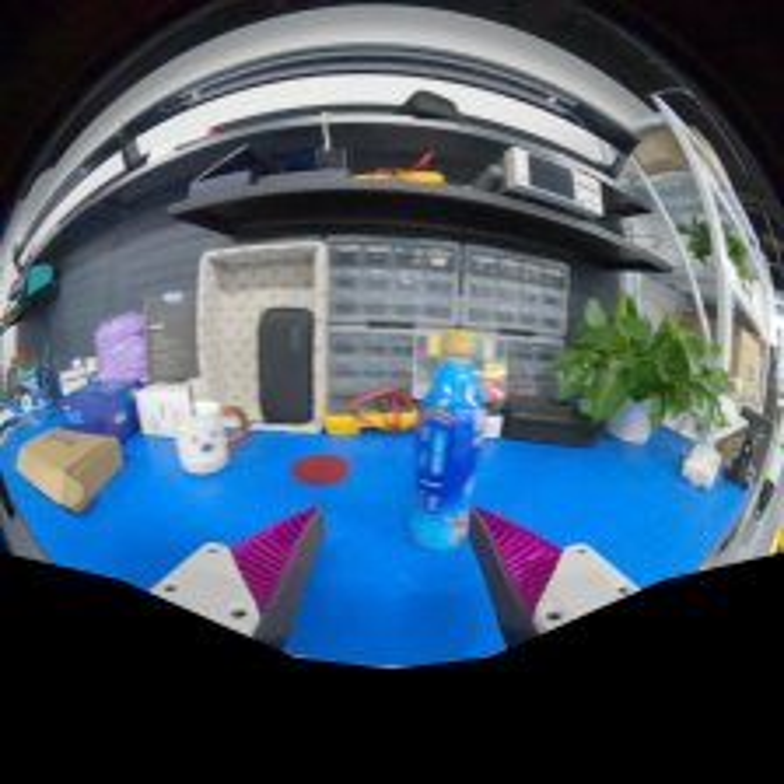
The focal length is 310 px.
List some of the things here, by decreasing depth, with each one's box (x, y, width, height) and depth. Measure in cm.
- clear plastic drawer cabinet: [462, 245, 108, 91]; 61.4 cm
- clear plastic drawer cabinet: [329, 238, 129, 88]; 60.0 cm
- beige fabric bin: [196, 242, 133, 188]; 55.1 cm
- black plastic tray: [500, 396, 102, 52]; 52.7 cm
- black rectangular case: [259, 308, 56, 116]; 51.6 cm
- red round coaster: [290, 455, 60, 31]; 43.6 cm
- white mug: [175, 402, 73, 74]; 35.9 cm
- blue plastic bottle: [410, 329, 76, 221]; 24.0 cm

